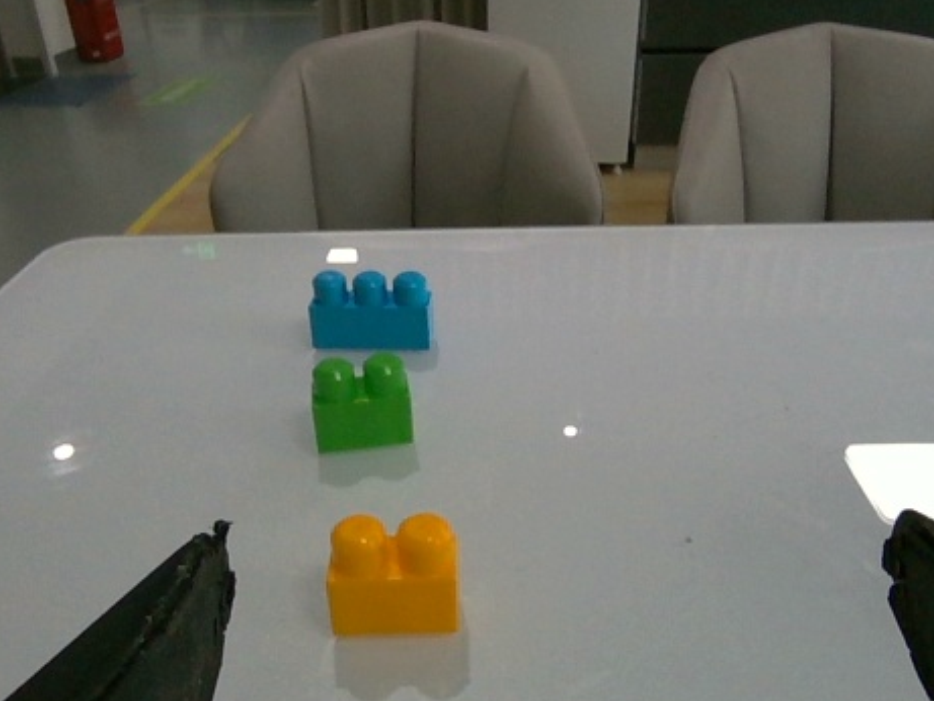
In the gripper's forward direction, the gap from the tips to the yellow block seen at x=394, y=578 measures 20.0 centimetres.
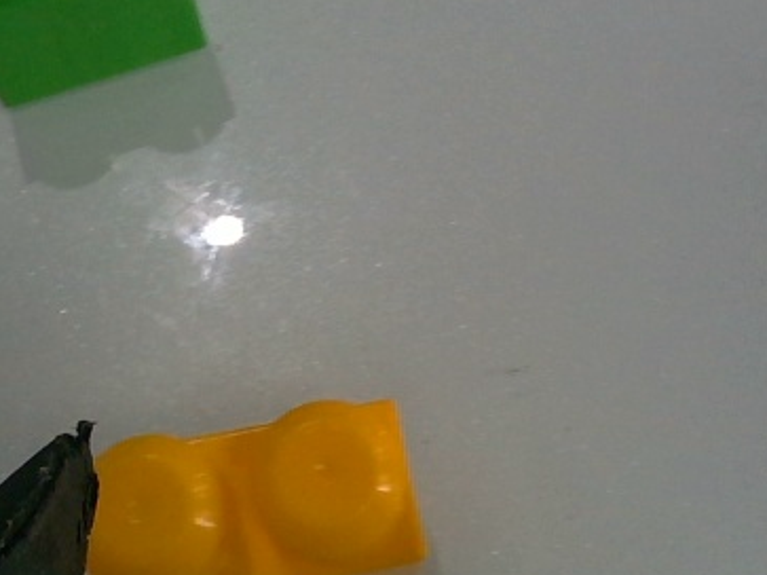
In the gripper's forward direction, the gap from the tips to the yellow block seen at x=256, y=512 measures 2.7 centimetres.
